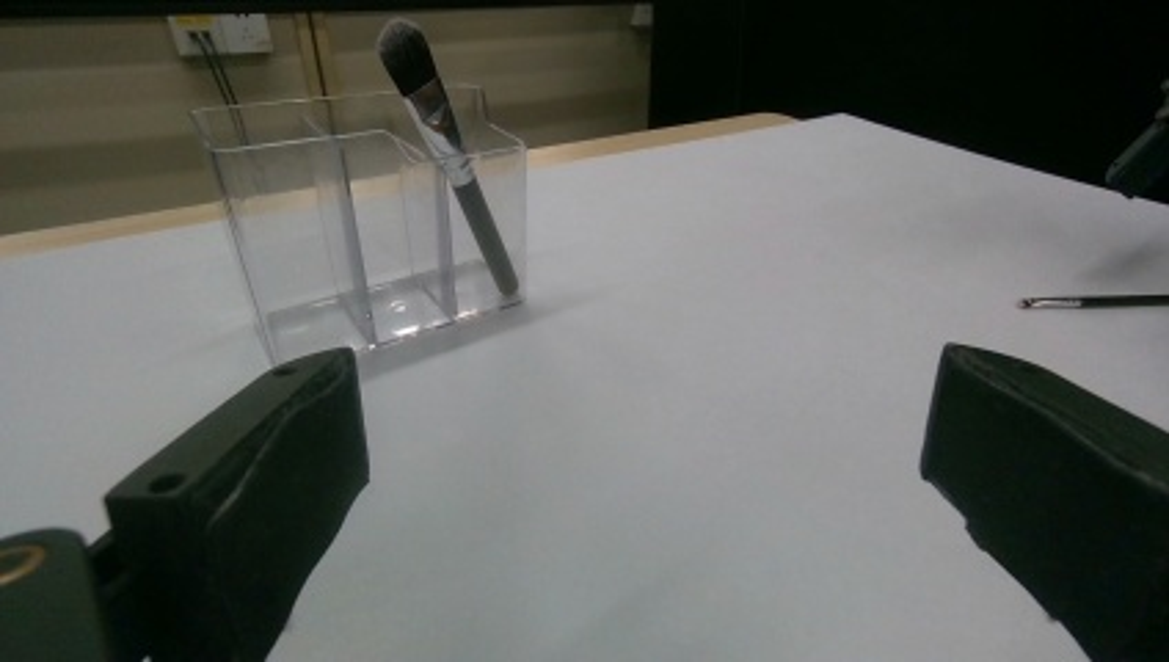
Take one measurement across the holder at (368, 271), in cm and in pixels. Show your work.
Physical size ≈ 12.6 cm
Opposite edges: (231, 237), (526, 193)
Size in pixels = √((526 − 231)² + (237 − 193)²) = 298 px
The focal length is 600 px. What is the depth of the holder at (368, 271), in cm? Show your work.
Depth = focal length × physical size ÷ size in pixels = 600 × 12.6 ÷ 298 = 25.4 cm
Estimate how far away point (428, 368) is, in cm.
27.3
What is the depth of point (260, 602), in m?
0.066
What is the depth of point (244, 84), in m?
1.252
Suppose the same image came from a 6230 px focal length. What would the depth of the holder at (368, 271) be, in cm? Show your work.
Depth = focal length × physical size ÷ size in pixels = 6230 × 12.6 ÷ 298 = 263.4 cm
